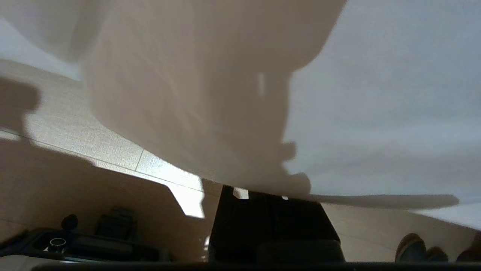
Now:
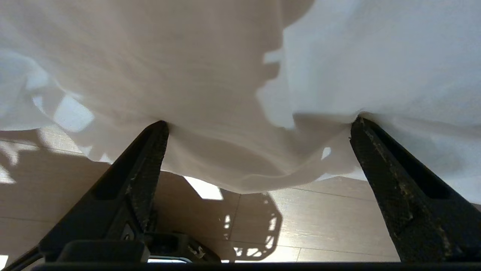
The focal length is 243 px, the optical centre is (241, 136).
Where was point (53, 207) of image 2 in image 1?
[19, 205]
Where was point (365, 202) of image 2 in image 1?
[346, 237]
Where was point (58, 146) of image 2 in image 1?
[42, 139]
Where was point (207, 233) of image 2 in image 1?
[184, 253]
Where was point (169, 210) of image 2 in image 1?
[148, 223]
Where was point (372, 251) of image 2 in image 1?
out of view
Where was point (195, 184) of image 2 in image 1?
[180, 198]
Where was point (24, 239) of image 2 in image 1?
out of view
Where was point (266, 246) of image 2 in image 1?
out of view
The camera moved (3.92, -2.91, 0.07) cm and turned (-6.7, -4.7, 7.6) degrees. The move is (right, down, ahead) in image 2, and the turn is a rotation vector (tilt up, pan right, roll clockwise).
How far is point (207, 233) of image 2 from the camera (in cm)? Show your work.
In image 1: (184, 253)
Lens distortion: small
Corrected for the turn = (184, 253) rotated by (6.7, 4.7, -7.6) degrees = (220, 223)
Shift in x = 220 - 207 = 13 px
Pixels from centre = 220 - 241 = -21 px
Depth = (focal length * move right - pixels from centre * move ahead) / shift = (243 * 3.92 - (-21) * 0.07) / 13 = (952.56 - (-1.47)) / 13 = 954.03 / 13 = 73.4 cm
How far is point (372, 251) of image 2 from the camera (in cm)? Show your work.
In image 1: out of view, so can't triangulate
Depth ~ 86.2 cm
